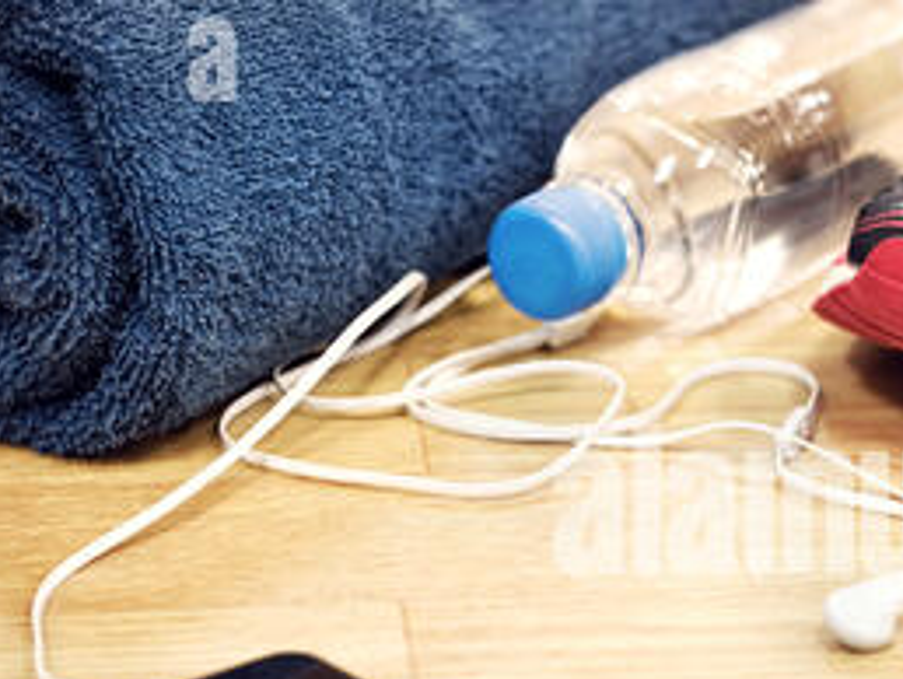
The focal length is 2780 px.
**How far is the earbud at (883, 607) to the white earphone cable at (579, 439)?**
104 millimetres

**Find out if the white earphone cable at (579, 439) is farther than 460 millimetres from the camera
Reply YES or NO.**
YES

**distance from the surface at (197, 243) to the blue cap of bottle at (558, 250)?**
83 millimetres

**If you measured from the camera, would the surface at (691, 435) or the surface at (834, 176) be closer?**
The surface at (691, 435)

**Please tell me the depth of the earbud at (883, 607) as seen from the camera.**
556 millimetres

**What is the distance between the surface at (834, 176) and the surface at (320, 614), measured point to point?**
228 millimetres

